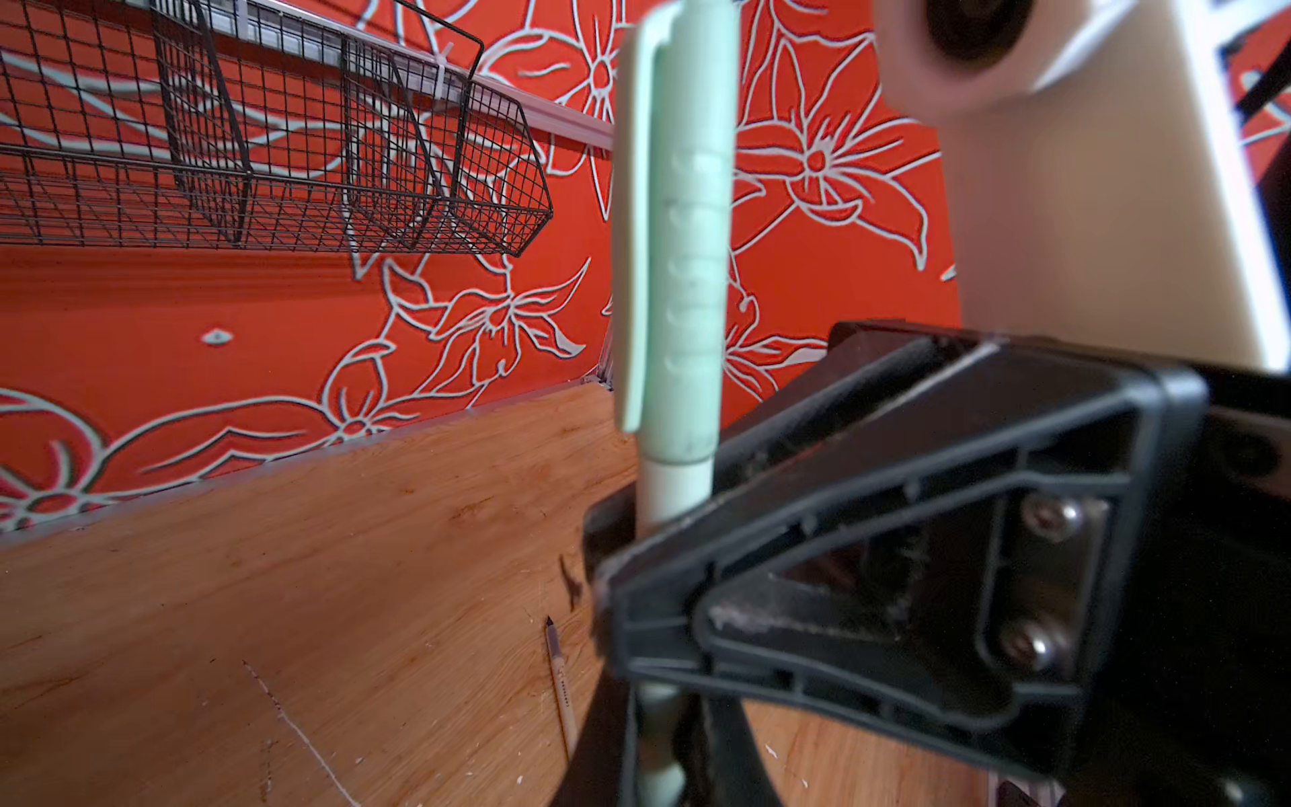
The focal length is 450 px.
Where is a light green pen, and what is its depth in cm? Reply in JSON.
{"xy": [668, 489], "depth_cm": 6.4}
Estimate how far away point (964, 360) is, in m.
0.08
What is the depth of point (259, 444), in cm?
49.1
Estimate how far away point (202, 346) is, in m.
0.42
